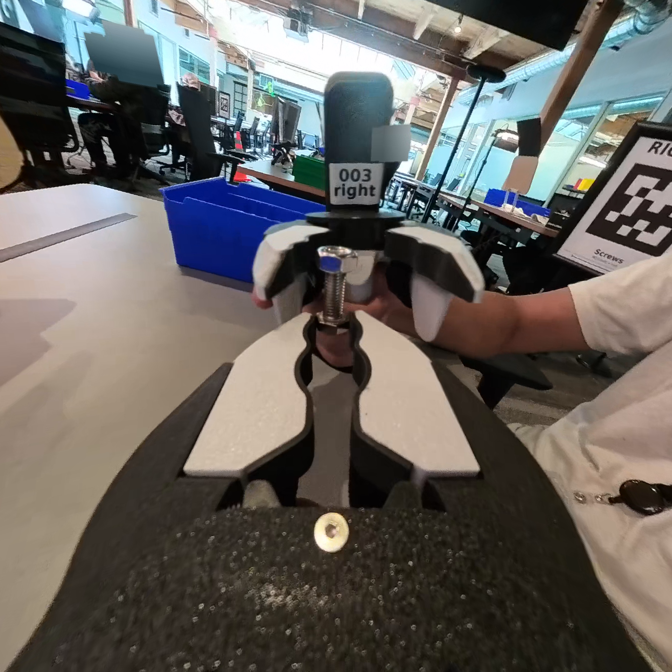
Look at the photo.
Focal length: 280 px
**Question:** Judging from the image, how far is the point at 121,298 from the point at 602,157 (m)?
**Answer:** 5.915 m

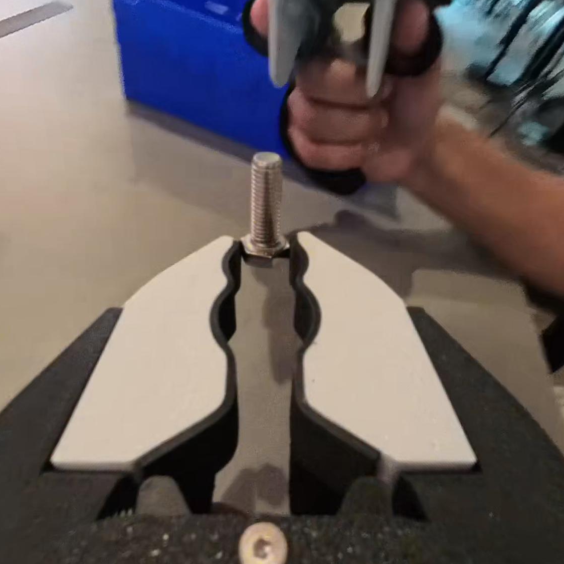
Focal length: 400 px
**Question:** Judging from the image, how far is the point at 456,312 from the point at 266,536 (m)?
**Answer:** 0.320 m

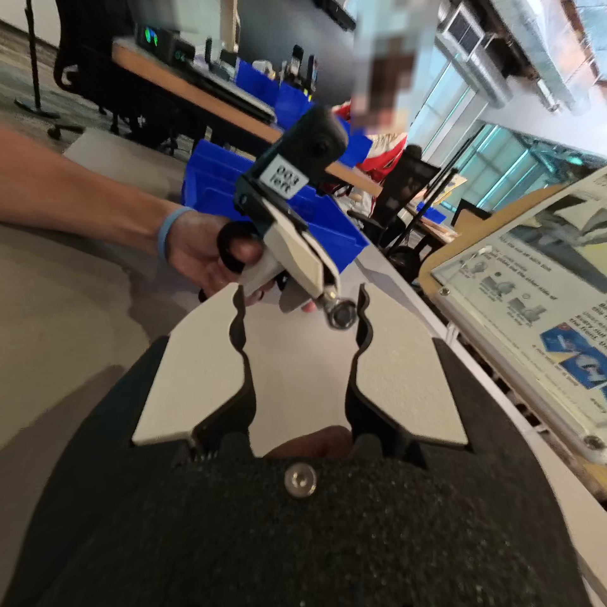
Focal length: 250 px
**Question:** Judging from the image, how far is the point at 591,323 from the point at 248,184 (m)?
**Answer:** 0.365 m

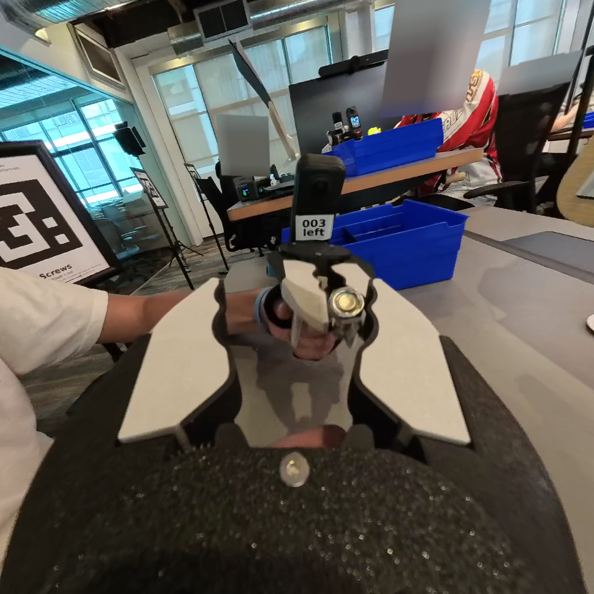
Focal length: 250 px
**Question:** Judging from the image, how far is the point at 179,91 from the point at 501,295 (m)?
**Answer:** 5.511 m

